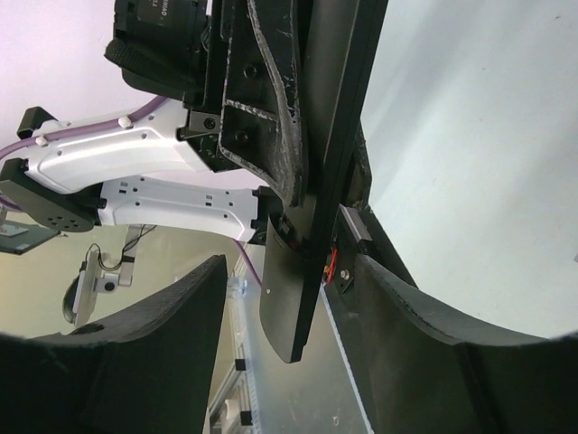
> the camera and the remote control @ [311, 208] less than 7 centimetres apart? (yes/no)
No
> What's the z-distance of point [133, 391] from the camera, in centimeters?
6.2
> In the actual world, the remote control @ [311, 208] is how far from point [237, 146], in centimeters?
6.4
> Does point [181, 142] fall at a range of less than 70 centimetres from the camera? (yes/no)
Yes
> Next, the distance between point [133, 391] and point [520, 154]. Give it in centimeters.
35.2
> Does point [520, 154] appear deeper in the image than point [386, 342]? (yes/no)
Yes
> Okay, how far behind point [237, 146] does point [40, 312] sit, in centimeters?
118.1
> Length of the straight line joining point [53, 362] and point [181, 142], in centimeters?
27.5
